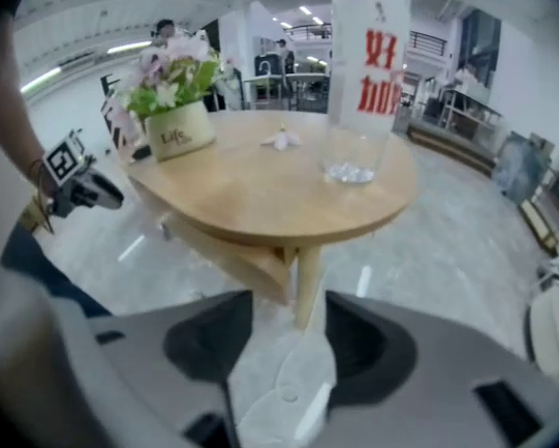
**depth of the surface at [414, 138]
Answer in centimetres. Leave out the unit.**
160.7

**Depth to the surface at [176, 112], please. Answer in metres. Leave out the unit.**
0.187

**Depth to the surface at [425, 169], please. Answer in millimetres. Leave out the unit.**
1101

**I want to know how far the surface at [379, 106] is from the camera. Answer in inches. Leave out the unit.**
3.5

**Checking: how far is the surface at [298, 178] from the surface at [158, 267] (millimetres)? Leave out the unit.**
762

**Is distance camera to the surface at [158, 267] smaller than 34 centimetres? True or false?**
false

